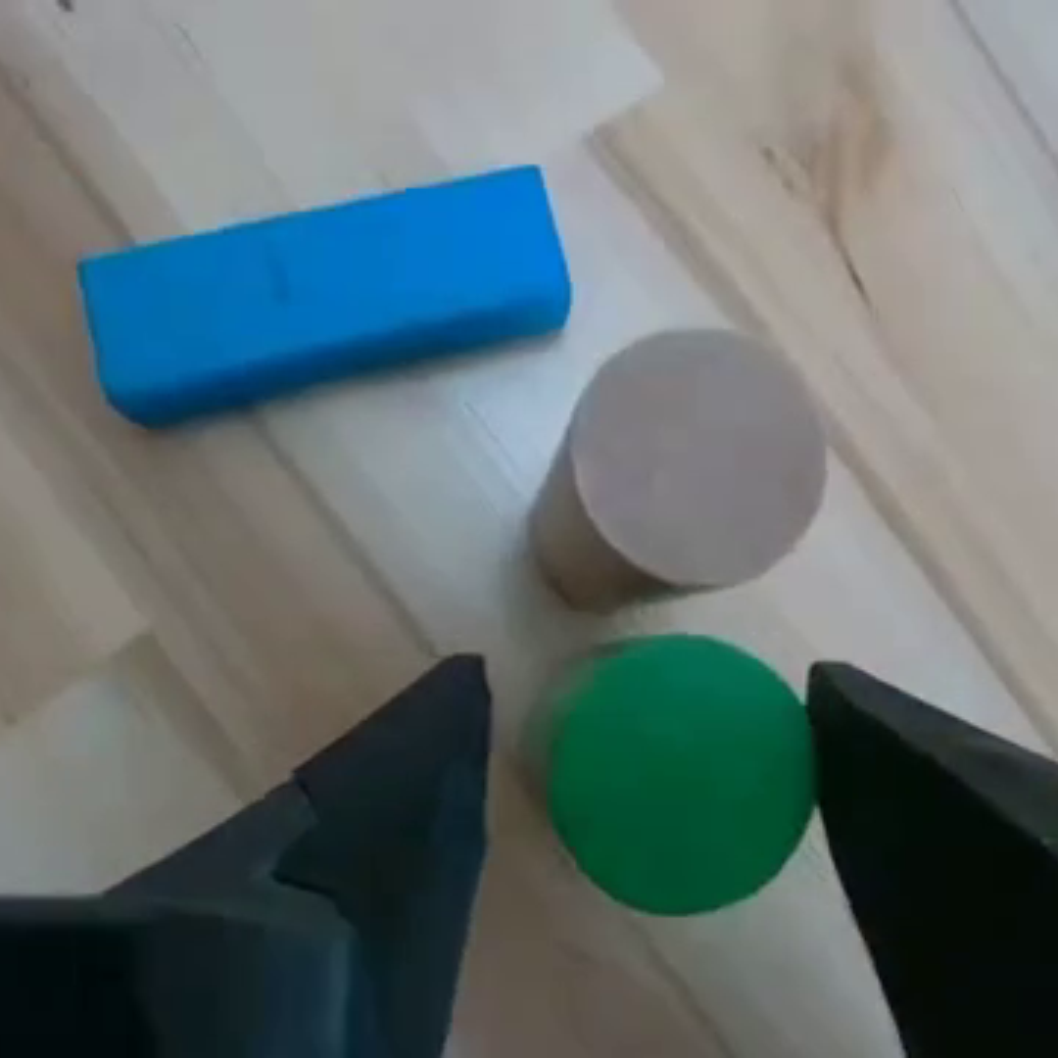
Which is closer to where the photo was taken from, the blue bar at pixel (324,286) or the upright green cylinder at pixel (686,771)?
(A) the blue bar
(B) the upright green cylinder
B
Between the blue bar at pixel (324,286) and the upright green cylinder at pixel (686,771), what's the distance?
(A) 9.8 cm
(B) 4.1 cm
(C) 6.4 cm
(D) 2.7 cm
A
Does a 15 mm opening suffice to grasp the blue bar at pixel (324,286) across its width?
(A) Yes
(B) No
B
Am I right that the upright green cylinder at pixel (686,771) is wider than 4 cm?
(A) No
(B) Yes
A
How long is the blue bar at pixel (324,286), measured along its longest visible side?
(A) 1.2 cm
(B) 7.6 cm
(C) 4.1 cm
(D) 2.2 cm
B
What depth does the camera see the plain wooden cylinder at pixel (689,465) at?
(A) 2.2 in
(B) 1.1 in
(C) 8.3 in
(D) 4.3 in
D
